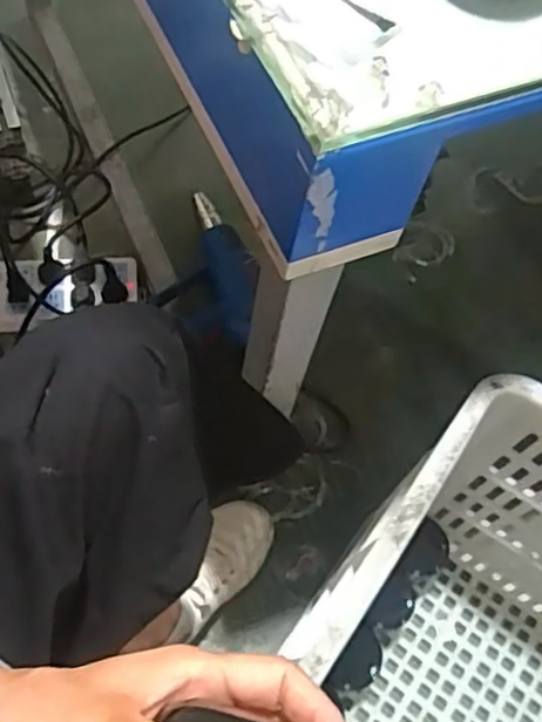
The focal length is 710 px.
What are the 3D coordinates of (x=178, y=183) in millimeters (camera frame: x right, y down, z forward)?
(-148, -273, 1083)

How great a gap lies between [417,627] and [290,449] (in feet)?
1.013

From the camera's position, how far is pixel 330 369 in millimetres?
979

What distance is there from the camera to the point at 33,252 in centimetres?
93.3

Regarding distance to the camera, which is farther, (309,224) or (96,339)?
(96,339)

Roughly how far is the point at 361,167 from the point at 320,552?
0.560 metres

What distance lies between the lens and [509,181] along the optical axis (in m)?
1.101

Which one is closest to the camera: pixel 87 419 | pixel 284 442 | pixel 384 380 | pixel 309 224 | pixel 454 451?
pixel 309 224

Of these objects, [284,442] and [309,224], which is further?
[284,442]

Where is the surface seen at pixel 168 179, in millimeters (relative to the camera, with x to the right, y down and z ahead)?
(-165, -281, 1091)

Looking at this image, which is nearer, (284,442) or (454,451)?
(454,451)

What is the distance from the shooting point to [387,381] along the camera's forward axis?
3.194 feet

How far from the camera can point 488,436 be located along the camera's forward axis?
625mm

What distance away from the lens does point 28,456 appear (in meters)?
0.400

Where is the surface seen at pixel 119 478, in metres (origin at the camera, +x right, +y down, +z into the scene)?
(-0.099, 0.075, 0.443)

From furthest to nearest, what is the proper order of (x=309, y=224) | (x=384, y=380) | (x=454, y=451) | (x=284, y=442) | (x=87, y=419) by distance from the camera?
1. (x=384, y=380)
2. (x=284, y=442)
3. (x=454, y=451)
4. (x=87, y=419)
5. (x=309, y=224)

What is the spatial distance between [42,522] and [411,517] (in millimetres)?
249

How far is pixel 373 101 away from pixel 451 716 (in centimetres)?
66.5

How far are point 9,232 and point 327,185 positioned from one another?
2.357 ft

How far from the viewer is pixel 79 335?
0.430 meters

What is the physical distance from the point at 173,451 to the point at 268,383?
0.434ft

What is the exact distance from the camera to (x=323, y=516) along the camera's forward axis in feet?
2.757

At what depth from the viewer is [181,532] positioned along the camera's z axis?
0.503m
